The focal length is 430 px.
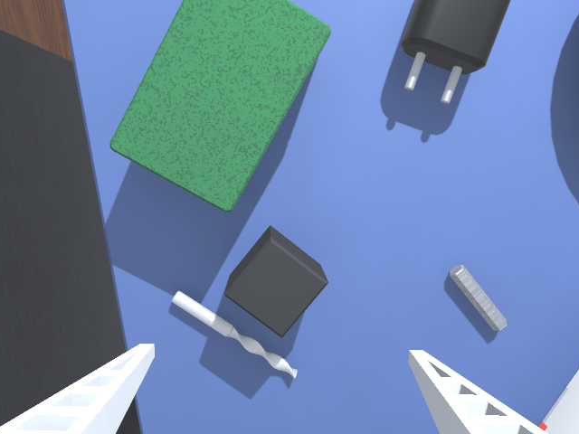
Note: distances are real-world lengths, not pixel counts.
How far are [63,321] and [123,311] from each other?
66.3 centimetres

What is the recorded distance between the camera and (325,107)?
219mm

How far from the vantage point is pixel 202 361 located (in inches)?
9.35

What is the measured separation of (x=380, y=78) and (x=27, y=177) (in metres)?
0.705

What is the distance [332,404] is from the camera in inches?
9.66

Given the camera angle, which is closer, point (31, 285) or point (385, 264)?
point (385, 264)

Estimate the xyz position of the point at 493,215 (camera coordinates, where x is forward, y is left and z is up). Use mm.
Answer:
(233, -110, 1)

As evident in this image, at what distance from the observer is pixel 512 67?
0.221 m

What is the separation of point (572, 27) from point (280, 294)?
0.199 meters

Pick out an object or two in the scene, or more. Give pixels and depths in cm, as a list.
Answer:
- sponge [219,93]: 17.7 cm
- plug [452,37]: 19.2 cm
- block [276,281]: 19.7 cm

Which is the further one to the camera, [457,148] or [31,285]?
[31,285]

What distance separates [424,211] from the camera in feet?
0.756

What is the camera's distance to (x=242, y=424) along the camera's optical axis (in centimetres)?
24.5

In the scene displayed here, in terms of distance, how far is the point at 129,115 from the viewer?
177mm

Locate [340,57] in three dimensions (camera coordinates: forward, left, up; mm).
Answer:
(216, -26, 80)

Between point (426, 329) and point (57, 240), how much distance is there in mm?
756

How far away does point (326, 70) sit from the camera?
21.7 centimetres
